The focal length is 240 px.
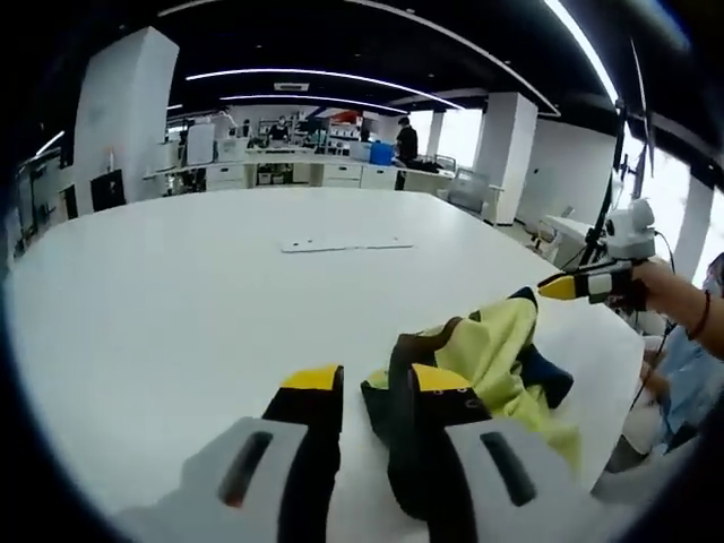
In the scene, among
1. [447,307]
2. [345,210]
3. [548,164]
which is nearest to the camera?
[447,307]

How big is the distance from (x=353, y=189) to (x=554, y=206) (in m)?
4.347

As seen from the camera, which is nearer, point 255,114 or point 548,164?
point 548,164

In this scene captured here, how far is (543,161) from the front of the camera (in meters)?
3.461

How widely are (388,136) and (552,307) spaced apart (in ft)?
20.507

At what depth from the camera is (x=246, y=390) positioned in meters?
0.196

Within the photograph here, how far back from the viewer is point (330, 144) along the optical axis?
4.770 metres

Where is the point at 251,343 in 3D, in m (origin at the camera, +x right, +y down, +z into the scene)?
(-0.148, 0.092, 0.255)

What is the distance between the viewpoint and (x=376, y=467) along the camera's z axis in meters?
0.149

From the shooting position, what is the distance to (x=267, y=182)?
3.973 m

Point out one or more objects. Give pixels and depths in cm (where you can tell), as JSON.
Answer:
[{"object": "forearm", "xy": [679, 296]}, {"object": "white table", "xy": [170, 294], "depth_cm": 29.1}, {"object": "standing person", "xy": [405, 137]}, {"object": "crumpled garment", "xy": [502, 356]}, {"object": "thin pale strip", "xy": [345, 243], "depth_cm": 51.4}]

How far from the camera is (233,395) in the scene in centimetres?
18.7

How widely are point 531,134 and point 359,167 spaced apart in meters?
3.529

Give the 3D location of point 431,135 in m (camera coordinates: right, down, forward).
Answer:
(1.544, -3.471, 5.451)

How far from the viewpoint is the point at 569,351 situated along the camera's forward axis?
0.280 m

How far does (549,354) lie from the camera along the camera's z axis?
0.276 m

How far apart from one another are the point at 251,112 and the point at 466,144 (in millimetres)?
5243

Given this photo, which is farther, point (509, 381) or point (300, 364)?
point (300, 364)
